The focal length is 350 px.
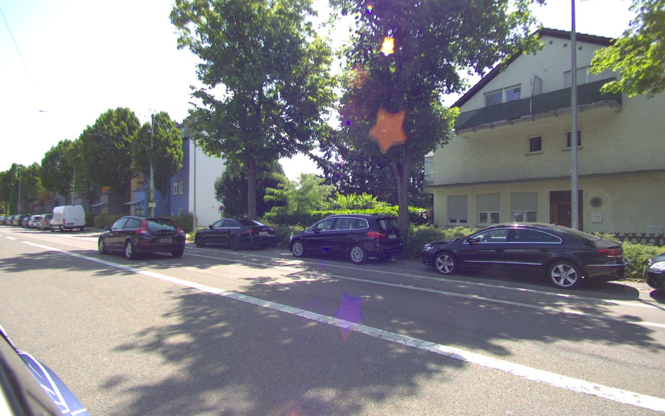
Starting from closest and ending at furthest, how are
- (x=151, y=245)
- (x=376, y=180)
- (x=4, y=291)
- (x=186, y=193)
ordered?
(x=4, y=291), (x=151, y=245), (x=186, y=193), (x=376, y=180)

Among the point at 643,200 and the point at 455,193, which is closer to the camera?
the point at 643,200

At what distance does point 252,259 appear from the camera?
40.7 feet

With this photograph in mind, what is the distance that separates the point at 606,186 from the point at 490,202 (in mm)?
5021

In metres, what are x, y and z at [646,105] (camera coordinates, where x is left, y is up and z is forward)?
(-12.64, 3.99, 14.23)

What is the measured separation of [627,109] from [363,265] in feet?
43.1

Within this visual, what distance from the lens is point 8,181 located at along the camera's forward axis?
70.1 metres

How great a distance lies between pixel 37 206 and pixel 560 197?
8681cm

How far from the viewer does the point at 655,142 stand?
14.0m

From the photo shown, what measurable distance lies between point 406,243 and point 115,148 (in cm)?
3611

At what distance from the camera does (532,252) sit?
8.15 meters

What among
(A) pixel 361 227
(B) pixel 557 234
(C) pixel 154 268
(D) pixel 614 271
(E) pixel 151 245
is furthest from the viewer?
(A) pixel 361 227

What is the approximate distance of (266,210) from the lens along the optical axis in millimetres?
25947

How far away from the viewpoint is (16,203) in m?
70.9

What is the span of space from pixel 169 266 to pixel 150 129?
2856cm

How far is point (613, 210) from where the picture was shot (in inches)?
589

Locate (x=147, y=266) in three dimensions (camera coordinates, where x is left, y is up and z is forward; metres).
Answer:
(5.15, -1.59, 9.71)

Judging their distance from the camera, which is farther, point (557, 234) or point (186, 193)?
point (186, 193)

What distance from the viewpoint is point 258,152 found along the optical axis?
19.4 metres

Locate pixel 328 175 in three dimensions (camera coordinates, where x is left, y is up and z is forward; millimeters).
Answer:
(391, 3541, 38998)

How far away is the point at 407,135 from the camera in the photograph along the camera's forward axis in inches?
495

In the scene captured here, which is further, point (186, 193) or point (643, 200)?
point (186, 193)

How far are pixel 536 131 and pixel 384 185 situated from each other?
18718mm
